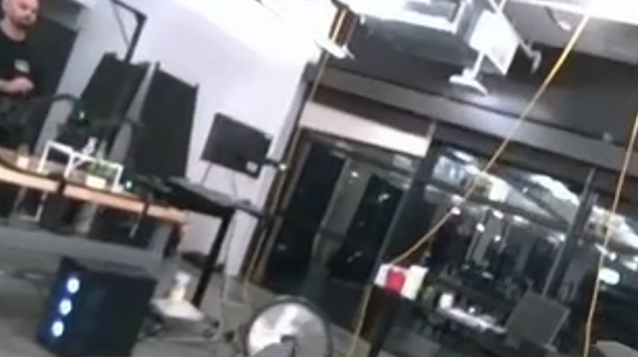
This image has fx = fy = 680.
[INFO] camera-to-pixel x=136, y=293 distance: 3.81 metres
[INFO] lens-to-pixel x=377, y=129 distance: 5.66 metres
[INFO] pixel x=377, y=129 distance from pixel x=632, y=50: 2.05 metres
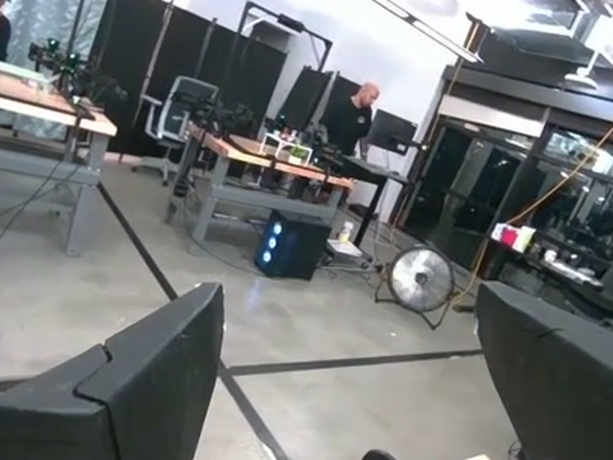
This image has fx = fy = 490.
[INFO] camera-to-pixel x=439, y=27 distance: 5.21 metres
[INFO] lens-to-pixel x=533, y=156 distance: 5.00 metres
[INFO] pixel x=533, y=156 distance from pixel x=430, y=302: 2.04 metres
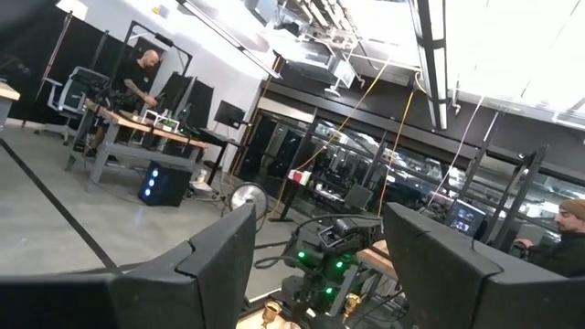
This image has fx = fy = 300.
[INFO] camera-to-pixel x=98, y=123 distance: 3.47 metres
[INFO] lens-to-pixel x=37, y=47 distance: 3.49 metres
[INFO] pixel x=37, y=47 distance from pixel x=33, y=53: 0.08 metres
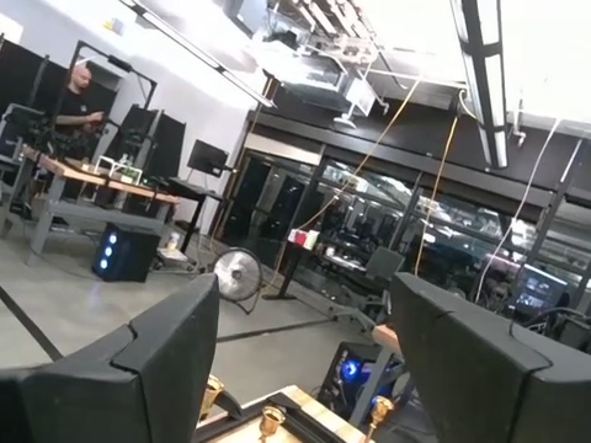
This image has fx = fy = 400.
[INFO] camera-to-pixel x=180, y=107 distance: 5.12 metres
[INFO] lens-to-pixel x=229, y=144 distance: 5.76 metres
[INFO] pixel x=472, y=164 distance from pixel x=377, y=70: 1.52 metres
